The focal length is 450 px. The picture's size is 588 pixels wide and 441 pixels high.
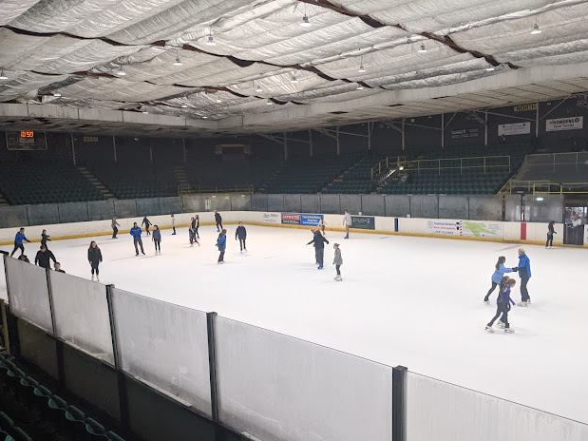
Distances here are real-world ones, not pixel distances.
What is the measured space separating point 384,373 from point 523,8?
10.0m

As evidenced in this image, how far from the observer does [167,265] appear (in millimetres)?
17084

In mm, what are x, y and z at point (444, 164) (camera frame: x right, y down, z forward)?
(9405, -3481, 28099)

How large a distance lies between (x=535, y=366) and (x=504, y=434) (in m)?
5.17

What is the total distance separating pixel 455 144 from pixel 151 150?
24264 millimetres

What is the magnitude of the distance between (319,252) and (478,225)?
33.2 ft

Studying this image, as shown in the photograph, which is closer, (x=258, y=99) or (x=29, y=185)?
(x=258, y=99)

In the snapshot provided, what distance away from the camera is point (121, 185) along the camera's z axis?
33671 mm

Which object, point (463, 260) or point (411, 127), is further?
point (411, 127)

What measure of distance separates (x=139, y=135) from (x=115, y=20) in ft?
86.0

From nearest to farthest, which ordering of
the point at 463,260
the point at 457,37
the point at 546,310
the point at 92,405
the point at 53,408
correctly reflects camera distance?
the point at 53,408, the point at 92,405, the point at 546,310, the point at 457,37, the point at 463,260

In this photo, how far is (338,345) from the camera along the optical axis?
27.8 ft

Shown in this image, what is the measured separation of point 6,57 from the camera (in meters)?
13.2

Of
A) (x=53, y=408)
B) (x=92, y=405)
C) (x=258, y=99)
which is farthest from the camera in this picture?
(x=258, y=99)

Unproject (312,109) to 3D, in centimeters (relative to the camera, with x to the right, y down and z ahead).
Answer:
(110, -641, 2598)

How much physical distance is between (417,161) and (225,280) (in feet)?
59.4

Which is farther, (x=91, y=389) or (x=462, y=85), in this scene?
(x=462, y=85)

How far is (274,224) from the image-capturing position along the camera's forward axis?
31314 mm

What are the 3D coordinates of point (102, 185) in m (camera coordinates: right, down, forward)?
(-14.14, -2.55, 33.08)

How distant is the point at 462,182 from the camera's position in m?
25.3

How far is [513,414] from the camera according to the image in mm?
3006

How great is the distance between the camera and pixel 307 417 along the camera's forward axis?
13.9 feet

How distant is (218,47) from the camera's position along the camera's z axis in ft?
43.8
